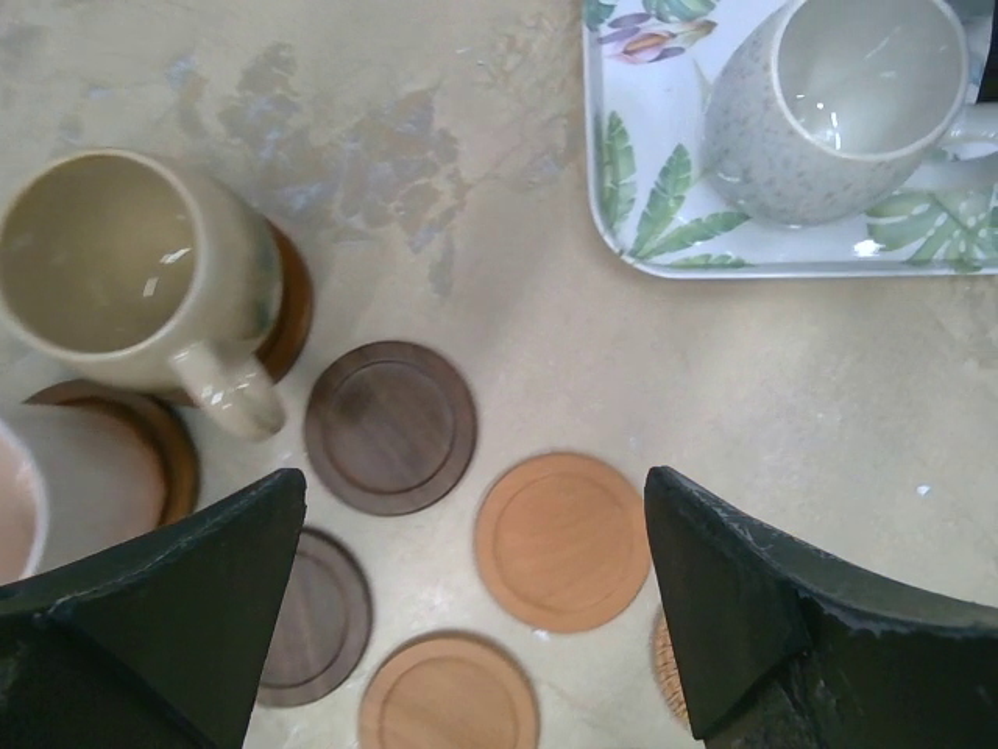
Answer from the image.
how far forward along the tool axis is the dark coaster at (390,414) relative to the finger tips
Answer in centimeters.
The dark coaster at (390,414) is 11.7 cm ahead.
Which direction and how far sideways to align the fingertips with the tan cup at (141,272)? Answer in centimeters.
My estimate is 16.6 cm to the left.
Am I to the right of the leaf-patterned tray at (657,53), meaning I should slide left?
no
If I wanted my jaws lined up with the dark coaster at (390,414), how far would I slide sideways? Answer in centimeters.
It comes to 5.1 cm to the left.
